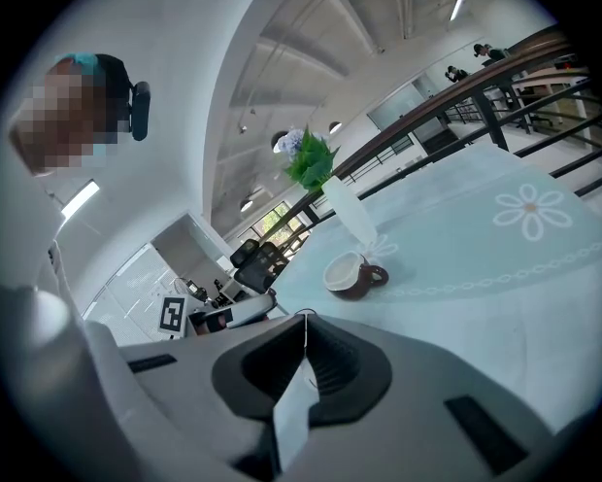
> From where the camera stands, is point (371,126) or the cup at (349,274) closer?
the cup at (349,274)
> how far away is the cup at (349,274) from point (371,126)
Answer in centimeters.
611.7 cm
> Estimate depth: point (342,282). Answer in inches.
10.1 in
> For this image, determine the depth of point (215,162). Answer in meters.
1.637 m
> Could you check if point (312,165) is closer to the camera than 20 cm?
no
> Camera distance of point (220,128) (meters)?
1.213 m
